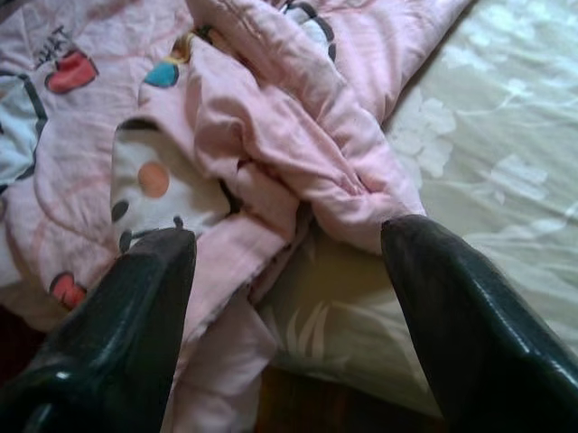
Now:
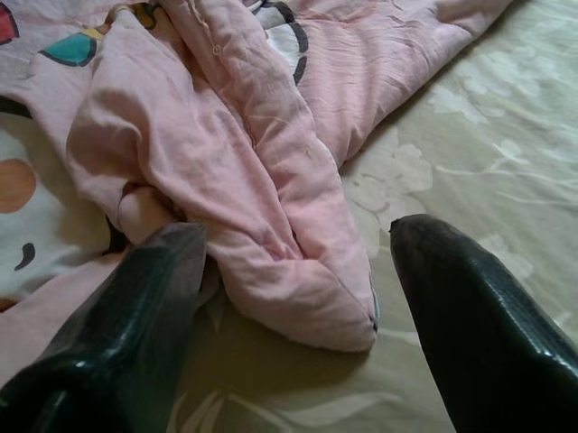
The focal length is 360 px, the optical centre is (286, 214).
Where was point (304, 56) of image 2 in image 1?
[333, 43]
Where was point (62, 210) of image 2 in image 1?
[191, 190]
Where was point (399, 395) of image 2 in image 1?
hidden
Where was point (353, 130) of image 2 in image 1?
[386, 95]
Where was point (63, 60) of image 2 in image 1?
[160, 85]
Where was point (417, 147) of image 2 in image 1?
[438, 99]
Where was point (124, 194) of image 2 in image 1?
[238, 169]
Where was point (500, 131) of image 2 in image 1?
[506, 73]
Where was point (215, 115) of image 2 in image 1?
[283, 102]
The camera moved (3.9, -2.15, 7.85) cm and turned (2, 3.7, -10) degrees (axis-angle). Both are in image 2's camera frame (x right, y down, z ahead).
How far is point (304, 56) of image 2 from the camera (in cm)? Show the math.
In image 1: (333, 43)
Lens distortion: small
With the camera's turn undone = (333, 43) rotated by (-2, -3.7, 10) degrees = (336, 68)
Disparity in x = 336 - 304 = 32 px
Pixels from centre = 336 - 286 = 50 px
Depth = (focal length · move right - pixels from centre · move ahead) / disparity = (360 · 3.9 - 50 · 7.85) / 32 = (1404 - 392.5) / 32 = 1011.5 / 32 = 31.6 cm
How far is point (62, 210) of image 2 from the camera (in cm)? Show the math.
In image 1: (191, 190)
Lens distortion: small
With the camera's turn undone = (191, 190) rotated by (-2, -3.7, 10) degrees = (171, 184)
Disparity in x = 171 - 62 = 109 px
Pixels from centre = 171 - 286 = -115 px
Depth = (focal length · move right - pixels from centre · move ahead) / disparity = (360 · 3.9 - (-115) · 7.85) / 109 = (1404 - (-902.75)) / 109 = 2306.75 / 109 = 21.2 cm
